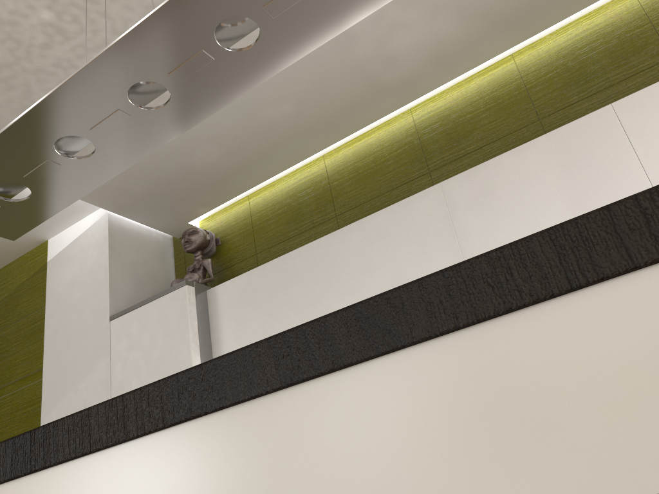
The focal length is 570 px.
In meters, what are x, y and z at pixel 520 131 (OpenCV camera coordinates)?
(0.82, -0.50, 2.46)

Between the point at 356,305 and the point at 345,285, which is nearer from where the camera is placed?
the point at 356,305

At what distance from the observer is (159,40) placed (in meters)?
1.28

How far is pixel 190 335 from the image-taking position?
8.32 ft

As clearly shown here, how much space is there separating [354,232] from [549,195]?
780 millimetres

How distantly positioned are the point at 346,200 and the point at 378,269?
70cm

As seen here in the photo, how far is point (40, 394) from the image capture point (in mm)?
2996

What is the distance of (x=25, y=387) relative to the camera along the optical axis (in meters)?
3.09

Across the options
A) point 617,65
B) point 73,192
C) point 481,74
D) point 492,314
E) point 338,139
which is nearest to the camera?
point 492,314

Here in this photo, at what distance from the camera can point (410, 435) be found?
464mm

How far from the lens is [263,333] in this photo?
2482 mm

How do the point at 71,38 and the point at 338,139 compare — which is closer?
the point at 71,38

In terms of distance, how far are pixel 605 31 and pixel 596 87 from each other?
0.26 m

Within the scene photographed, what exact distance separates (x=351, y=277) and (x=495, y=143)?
2.91ft

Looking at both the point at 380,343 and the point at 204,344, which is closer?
the point at 380,343

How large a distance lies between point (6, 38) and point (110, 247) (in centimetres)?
129

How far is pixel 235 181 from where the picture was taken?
9.96ft

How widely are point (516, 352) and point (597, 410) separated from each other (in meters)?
0.07

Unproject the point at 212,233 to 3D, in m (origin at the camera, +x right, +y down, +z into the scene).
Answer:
(-0.66, -0.07, 3.21)

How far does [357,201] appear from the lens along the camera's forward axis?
9.28 ft

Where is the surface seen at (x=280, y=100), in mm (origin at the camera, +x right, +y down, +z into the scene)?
(-219, -651, 2536)

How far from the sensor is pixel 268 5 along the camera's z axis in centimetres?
124

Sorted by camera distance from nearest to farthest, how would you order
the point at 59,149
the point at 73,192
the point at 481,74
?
the point at 59,149 < the point at 73,192 < the point at 481,74
